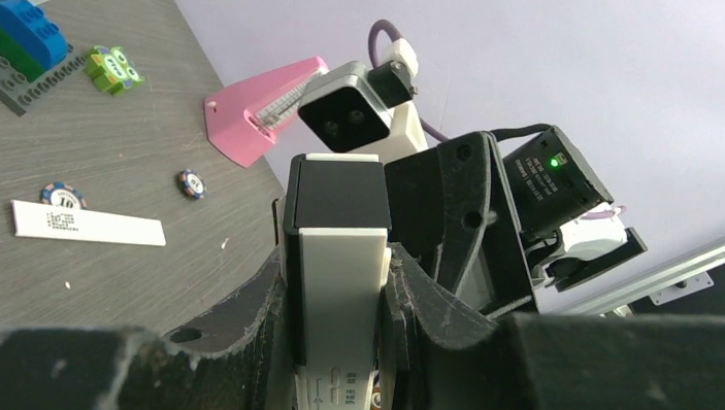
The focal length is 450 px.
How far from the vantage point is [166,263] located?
0.451 m

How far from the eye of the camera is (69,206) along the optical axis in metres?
0.371

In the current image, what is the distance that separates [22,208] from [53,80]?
15.2 cm

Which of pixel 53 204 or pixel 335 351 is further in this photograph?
pixel 53 204

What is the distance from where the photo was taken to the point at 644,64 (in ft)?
2.491

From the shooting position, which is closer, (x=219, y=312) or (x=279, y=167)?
(x=219, y=312)

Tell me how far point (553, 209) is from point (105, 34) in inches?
22.06

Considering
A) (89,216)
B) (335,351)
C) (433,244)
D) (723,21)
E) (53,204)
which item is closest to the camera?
(335,351)

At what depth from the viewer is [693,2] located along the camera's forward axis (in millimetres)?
732

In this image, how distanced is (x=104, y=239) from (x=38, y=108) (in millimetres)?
135

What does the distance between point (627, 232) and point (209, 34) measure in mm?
766

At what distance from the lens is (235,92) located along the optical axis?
0.690m

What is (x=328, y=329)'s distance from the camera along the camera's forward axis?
4.41 inches

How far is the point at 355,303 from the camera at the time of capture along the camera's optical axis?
106 millimetres

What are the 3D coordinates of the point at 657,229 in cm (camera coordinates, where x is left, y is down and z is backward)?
(-53.2, 4.4, -81.0)

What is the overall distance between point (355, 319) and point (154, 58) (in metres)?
0.646

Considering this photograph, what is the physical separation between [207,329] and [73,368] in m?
0.045

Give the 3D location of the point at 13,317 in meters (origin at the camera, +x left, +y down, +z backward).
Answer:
(0.233, 0.076, -0.291)

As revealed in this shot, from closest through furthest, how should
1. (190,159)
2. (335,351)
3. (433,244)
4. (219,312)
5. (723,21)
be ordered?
(219,312) → (335,351) → (433,244) → (190,159) → (723,21)

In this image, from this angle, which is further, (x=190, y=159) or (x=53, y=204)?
(x=190, y=159)

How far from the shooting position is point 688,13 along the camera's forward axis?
0.736 m

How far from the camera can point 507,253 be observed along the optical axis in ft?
0.658

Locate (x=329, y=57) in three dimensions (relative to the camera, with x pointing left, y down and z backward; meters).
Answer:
(0.061, -0.275, -0.819)
